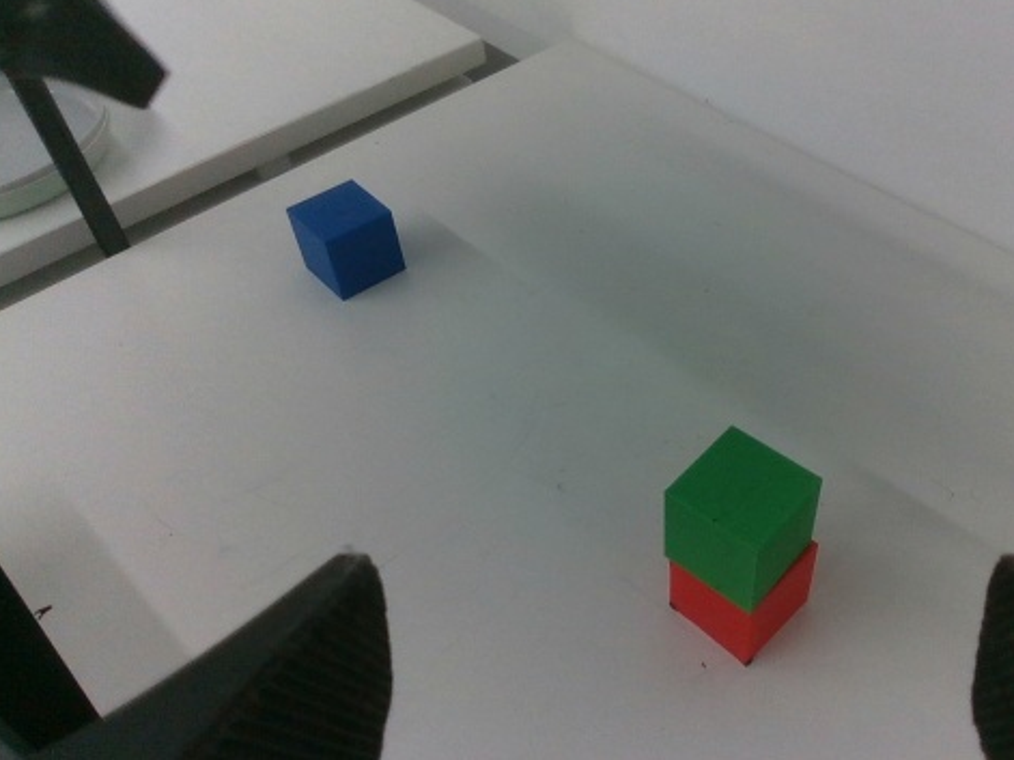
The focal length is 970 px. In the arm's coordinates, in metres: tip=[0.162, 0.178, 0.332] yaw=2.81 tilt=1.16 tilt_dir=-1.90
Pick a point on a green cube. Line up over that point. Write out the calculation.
Green cube: pixel (743, 498)
Going straight down, the gripper lands: below the image
Error right in the image ≈ 0.042 m
Error up in the image ≈ 0.198 m
Image right, in the arm's axes = (cos(yaw), sin(yaw)) = (cos(2.81), sin(2.81)) = (-0.946, 0.326)
Image up, in the arm's axes = (-sin(yaw), cos(yaw)) = (-0.326, -0.946)
Move = error right × image right + error up × image up = 0.042 × (-0.946, 0.326) + 0.198 × (-0.326, -0.946) = (-0.104, -0.174) m
New position = tip + move = (0.162, 0.178) + (-0.104, -0.174) = (0.058, 0.004) m
Distance to move = √((-0.104)² + (-0.174)²) = 0.203 m
Lined up to begin with (within 0.02 m)? 0.203 ≥ 0.02, so no
